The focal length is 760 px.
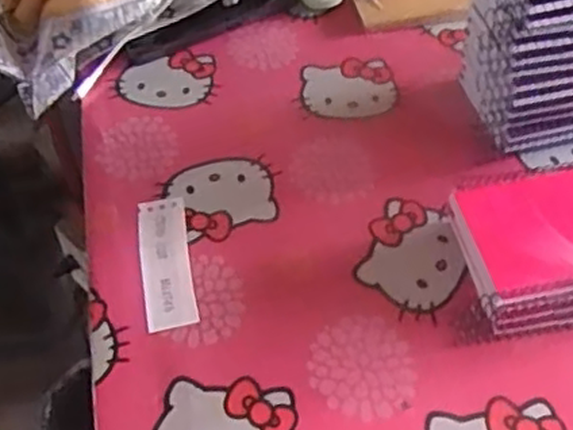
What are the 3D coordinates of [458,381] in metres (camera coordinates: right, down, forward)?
(0.101, 0.097, 0.447)

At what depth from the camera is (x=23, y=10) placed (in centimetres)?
64.8

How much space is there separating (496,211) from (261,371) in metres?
0.173

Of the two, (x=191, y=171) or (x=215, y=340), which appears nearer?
(x=215, y=340)

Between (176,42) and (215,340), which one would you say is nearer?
(215,340)

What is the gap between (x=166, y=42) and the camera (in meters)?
0.654

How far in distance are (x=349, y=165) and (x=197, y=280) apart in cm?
14.4

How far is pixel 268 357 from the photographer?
0.463m

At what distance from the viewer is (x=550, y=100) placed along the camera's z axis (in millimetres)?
534

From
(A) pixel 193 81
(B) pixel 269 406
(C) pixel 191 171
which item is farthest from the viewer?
(A) pixel 193 81

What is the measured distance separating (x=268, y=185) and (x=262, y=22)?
197mm

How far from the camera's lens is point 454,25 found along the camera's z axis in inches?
26.50

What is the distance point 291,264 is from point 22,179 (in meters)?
1.300

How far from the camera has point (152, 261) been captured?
514 mm

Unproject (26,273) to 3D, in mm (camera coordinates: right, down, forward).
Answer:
(-502, 112, 1483)

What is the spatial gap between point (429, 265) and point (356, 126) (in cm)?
14.2

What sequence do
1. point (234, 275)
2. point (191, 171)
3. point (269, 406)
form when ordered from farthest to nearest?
point (191, 171) > point (234, 275) > point (269, 406)

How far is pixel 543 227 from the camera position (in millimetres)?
456

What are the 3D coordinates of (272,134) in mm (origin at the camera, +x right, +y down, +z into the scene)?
(-11, -62, 583)

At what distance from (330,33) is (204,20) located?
0.372 feet

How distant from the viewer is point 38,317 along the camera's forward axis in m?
1.426

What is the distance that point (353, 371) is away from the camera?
0.458 metres

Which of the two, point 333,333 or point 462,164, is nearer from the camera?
point 333,333
